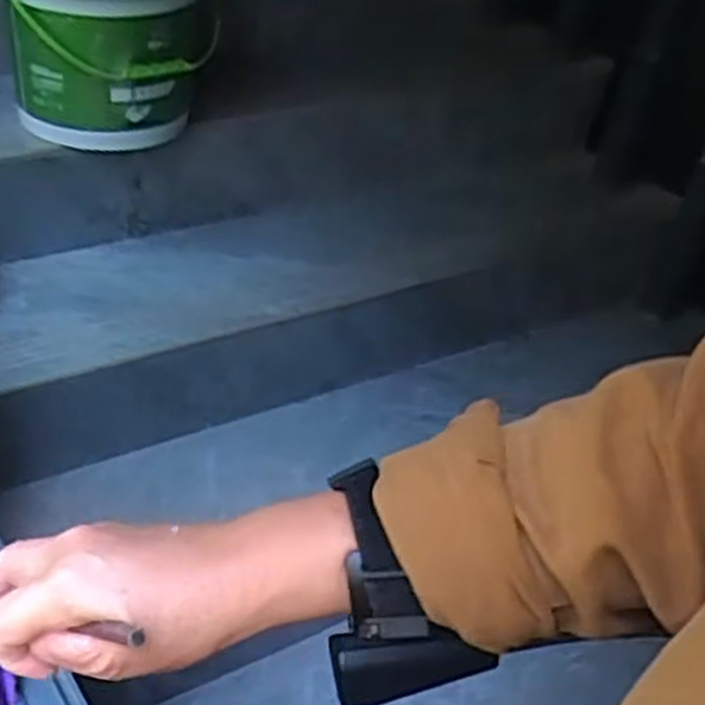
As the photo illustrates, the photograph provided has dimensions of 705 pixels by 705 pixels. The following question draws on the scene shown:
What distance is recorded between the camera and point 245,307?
1.310 meters

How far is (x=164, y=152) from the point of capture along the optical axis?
4.528ft

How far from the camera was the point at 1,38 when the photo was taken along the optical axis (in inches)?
55.94

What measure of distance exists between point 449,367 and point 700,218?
571mm

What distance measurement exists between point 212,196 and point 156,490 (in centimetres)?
49.4

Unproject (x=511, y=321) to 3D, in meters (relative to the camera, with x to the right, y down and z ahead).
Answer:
(0.268, -0.046, 1.686)

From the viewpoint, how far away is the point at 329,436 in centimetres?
137.9

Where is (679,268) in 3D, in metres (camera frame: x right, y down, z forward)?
(0.588, -0.144, 1.848)

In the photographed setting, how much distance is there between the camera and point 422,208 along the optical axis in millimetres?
1646

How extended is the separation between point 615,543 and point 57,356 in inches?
36.91

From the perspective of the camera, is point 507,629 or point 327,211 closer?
point 507,629

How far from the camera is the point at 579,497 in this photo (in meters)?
0.343

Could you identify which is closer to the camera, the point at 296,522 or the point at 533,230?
the point at 296,522

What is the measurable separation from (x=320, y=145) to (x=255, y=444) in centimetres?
51.2

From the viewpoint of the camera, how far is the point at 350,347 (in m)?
1.442

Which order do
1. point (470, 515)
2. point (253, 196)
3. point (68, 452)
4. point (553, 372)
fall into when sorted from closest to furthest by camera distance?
point (470, 515), point (68, 452), point (253, 196), point (553, 372)

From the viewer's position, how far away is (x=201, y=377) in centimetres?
127.4

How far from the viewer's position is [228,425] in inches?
52.26

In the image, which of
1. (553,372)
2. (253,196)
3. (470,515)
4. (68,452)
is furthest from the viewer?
(553,372)

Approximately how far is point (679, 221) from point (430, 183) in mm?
481

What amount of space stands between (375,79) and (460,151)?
0.207 meters

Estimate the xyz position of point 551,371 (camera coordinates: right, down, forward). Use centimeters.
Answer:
(33.7, 4.0, 169.3)

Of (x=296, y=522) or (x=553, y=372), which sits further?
(x=553, y=372)
